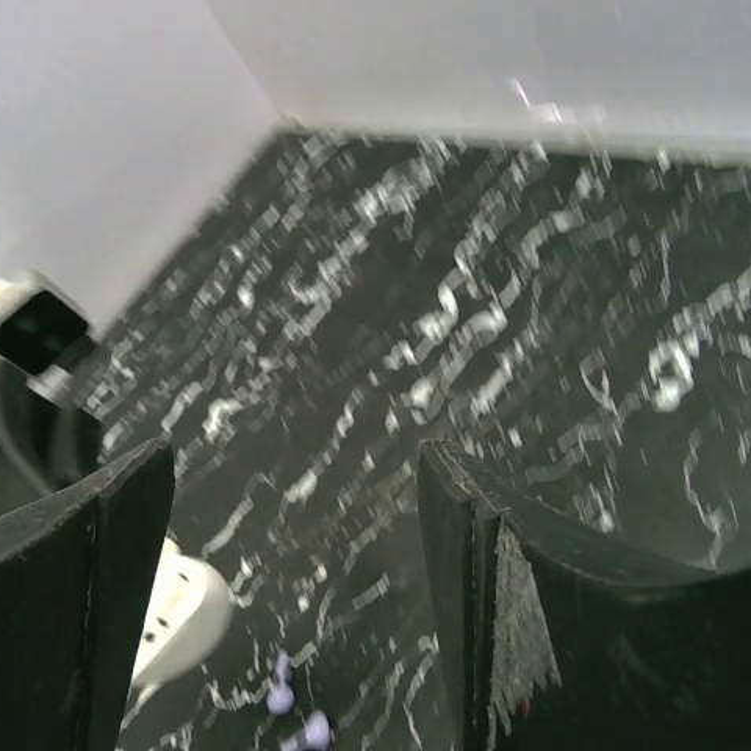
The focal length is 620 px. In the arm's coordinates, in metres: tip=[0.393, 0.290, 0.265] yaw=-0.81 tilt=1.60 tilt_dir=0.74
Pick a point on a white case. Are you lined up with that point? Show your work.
White case: pixel (180, 620)
Going straight down, the gripper lands at: (533, 690)
Offset right in the image ≈ -0.079 m
Offset up in the image ≈ -0.008 m (measured parallel to the ground, though from here the point appears above the landing spot)
Image right, in the arm's axes = (cos(yaw), sin(yaw)) = (cos(-0.81), sin(-0.81)) = (0.689, -0.724)
Image up, in the arm's axes = (-sin(yaw), cos(yaw)) = (0.724, 0.689)
Move = offset right × image right + offset up × image up = -0.079 × (0.689, -0.724) + (-0.008) × (0.724, 0.689) = (-0.060, 0.052) m
New position = tip + move = (0.393, 0.290) + (-0.060, 0.052) = (0.333, 0.342) m
Distance to move = √((-0.060)² + 0.052²) = 0.079 m
Lined up (within 0.02 m)? 0.079 ≥ 0.02, so no
